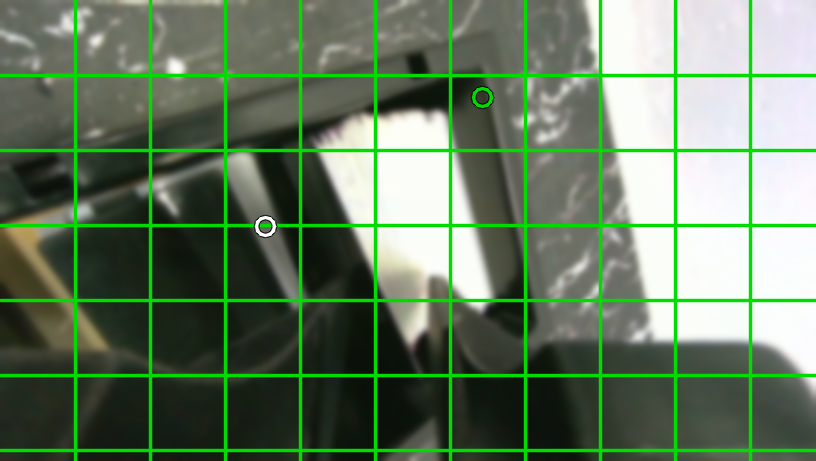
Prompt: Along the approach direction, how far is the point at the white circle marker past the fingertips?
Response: roughly 2.5cm

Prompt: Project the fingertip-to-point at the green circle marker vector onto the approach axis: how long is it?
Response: roughly 7.5cm

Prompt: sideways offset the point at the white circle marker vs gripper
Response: left by 4.8cm

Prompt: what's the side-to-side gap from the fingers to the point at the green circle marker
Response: right by 4.0cm

